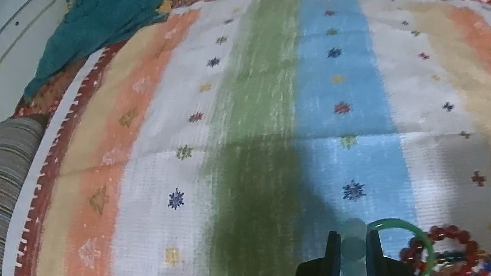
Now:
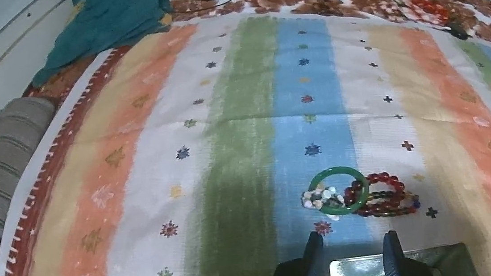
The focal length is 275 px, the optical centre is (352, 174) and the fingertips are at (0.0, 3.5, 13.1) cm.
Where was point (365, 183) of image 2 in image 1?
[427, 243]
